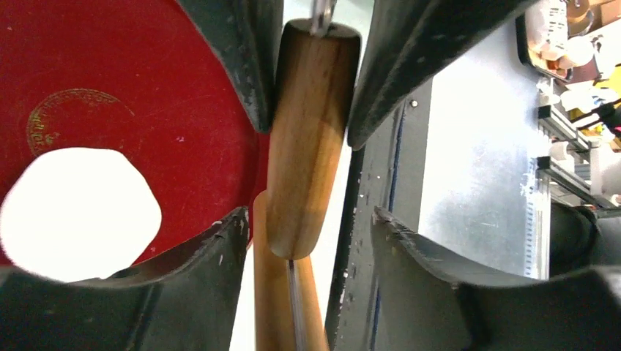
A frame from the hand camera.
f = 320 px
Imagine showing someone this image flipped left-to-right; which object would they see farther left, the smooth wooden rolling pin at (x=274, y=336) or the white dumpling wrapper?

The smooth wooden rolling pin.

To drag a cursor across this photo from the smooth wooden rolling pin to the white dumpling wrapper, which way would you move the mouse, left or right?

Left.

